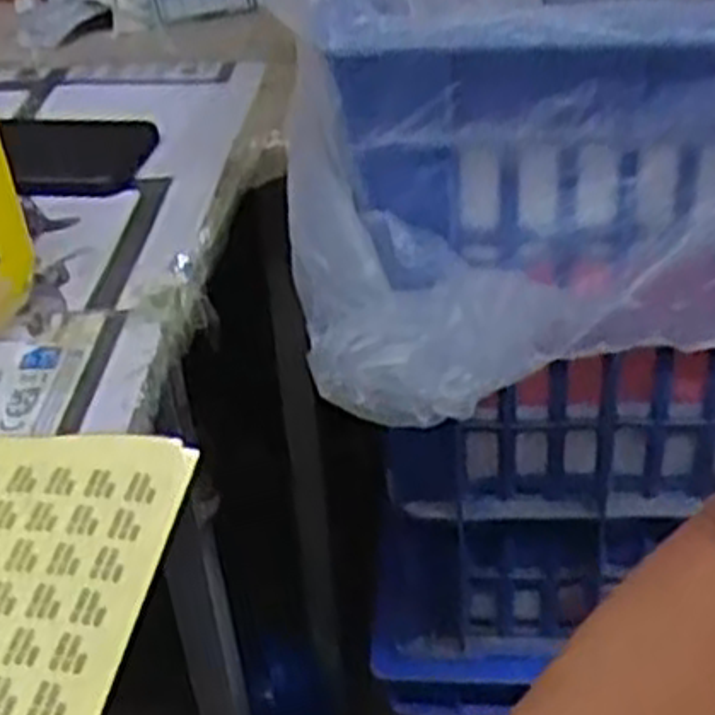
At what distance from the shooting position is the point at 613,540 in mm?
727

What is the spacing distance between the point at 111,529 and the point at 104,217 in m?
0.245

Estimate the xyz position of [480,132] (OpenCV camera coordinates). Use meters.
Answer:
(0.055, -0.101, 0.548)

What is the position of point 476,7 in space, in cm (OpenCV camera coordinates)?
(7.7, -22.4, 79.0)

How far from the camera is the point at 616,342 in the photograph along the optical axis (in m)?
0.529

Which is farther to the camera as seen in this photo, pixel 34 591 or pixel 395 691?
pixel 395 691

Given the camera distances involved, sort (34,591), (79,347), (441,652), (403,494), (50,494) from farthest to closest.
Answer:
(441,652)
(403,494)
(79,347)
(50,494)
(34,591)

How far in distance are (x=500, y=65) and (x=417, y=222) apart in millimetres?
90

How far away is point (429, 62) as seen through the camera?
526 mm

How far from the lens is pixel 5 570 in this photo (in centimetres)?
39.7

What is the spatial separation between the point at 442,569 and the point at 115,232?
30.1 cm

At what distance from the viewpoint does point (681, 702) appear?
12.51 inches

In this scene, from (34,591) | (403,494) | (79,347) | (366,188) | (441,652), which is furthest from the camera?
(441,652)

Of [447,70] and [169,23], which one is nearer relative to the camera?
[447,70]

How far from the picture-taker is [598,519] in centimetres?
70.6

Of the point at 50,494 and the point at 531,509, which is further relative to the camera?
the point at 531,509

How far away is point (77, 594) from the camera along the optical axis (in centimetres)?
38.8

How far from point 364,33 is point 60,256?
0.185 m

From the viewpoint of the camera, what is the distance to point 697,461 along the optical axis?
26.89 inches

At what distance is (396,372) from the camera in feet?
1.628

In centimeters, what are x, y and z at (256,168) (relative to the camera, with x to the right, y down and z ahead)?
(-5.5, -10.3, 66.4)

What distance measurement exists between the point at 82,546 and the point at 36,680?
6.0cm

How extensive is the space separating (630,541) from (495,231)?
0.244 meters
